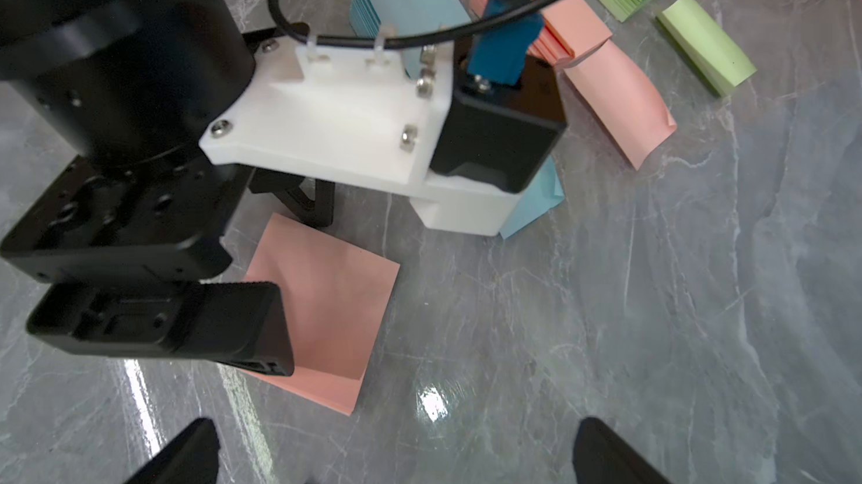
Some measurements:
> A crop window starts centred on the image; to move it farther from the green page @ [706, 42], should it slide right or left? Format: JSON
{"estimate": "left"}
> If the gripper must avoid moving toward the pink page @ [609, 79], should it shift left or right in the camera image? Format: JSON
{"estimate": "left"}
